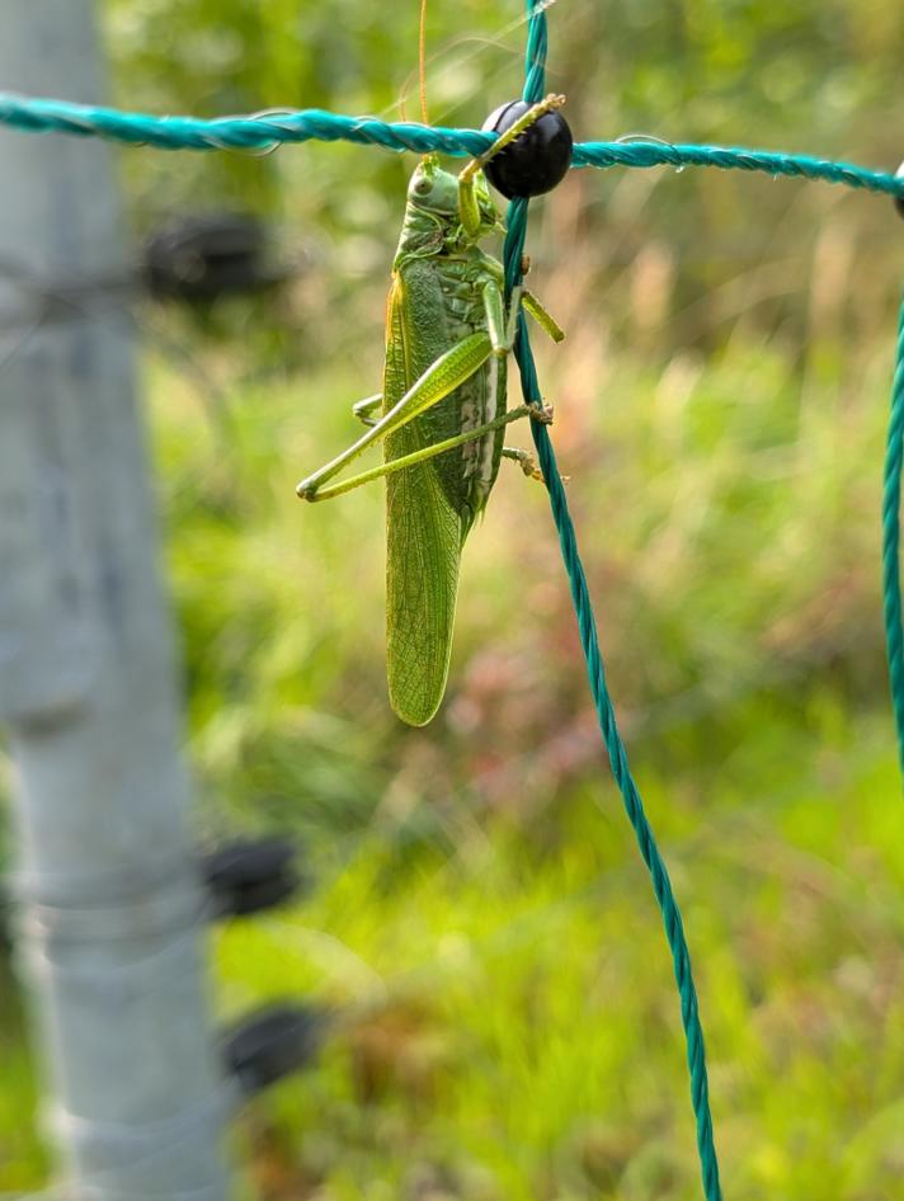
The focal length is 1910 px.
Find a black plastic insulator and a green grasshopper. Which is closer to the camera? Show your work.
Black plastic insulator: at (208, 258), depth ≈ 33.1 cm
Green grasshopper: at (439, 411), depth ≈ 18.8 cm
Compare the depths: 18.8 < 33.1
Answer: green grasshopper
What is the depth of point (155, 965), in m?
0.296
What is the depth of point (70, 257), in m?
0.270
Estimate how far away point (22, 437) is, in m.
0.268
